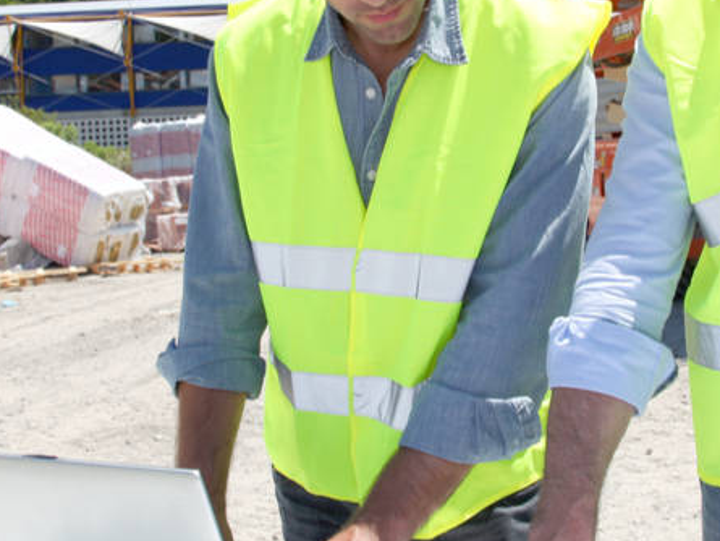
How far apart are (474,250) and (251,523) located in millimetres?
3795

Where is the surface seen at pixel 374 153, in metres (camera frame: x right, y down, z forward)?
(0.02, -0.19, 1.92)

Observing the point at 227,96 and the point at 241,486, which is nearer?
the point at 227,96

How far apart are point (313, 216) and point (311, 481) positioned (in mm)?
424

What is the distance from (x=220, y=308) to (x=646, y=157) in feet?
2.45

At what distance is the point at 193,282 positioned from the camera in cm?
207

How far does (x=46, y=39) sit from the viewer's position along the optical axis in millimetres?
36204

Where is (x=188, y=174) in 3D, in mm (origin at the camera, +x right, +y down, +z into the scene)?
(-2831, -1606, 20324)

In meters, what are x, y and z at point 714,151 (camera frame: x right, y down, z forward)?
(0.48, -0.16, 1.64)

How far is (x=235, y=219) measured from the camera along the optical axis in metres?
2.05

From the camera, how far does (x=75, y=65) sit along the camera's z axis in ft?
118

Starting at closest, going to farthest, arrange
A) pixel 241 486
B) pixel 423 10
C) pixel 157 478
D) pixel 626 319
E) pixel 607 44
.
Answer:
pixel 157 478 → pixel 626 319 → pixel 423 10 → pixel 241 486 → pixel 607 44

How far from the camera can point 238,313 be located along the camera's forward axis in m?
2.05

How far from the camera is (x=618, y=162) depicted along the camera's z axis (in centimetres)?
174

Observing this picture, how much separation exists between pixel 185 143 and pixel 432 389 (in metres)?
19.0

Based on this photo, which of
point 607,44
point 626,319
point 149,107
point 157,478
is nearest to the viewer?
point 157,478

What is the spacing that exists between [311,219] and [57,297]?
11.0 metres

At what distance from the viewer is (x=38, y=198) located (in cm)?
1421

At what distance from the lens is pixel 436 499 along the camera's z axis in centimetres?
174

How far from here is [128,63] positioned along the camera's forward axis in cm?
3522

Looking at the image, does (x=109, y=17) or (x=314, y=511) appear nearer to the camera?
(x=314, y=511)

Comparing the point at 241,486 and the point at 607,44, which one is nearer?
the point at 241,486

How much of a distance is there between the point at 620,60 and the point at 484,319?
8081mm
